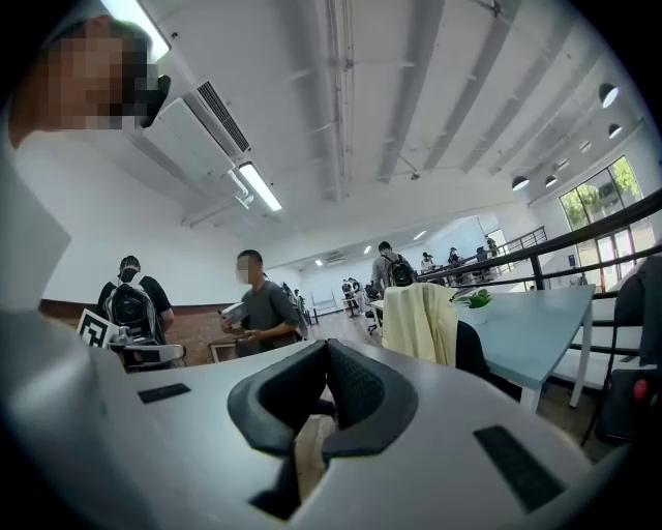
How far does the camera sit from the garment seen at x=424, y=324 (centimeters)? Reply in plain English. The depth of the garment seen at x=424, y=324 is 46.2 centimeters.
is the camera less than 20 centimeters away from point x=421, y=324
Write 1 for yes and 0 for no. 0
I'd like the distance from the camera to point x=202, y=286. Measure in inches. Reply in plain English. From the lens, point x=202, y=286 is about 90.7 inches away.
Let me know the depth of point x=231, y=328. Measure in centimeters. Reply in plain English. Along the camera's viewing axis, point x=231, y=328 is 88.5 centimeters out.
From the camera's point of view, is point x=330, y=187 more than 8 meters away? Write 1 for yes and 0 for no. 0
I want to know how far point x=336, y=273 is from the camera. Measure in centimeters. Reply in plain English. The range from the camera to point x=336, y=273 is 688.3 centimeters.
